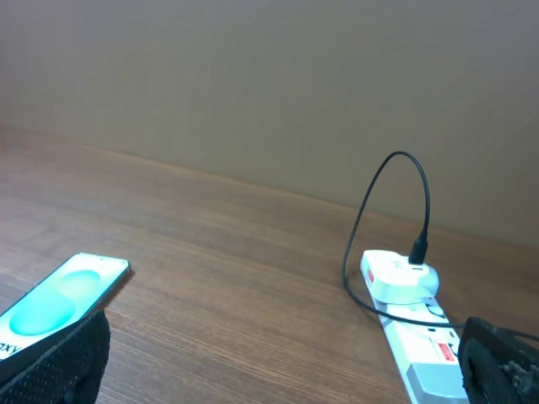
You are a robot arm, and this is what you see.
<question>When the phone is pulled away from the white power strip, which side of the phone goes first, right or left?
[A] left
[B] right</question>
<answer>A</answer>
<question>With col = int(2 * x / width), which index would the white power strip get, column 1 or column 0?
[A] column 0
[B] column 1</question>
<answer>B</answer>
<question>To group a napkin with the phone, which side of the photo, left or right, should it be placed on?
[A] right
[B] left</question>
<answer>B</answer>
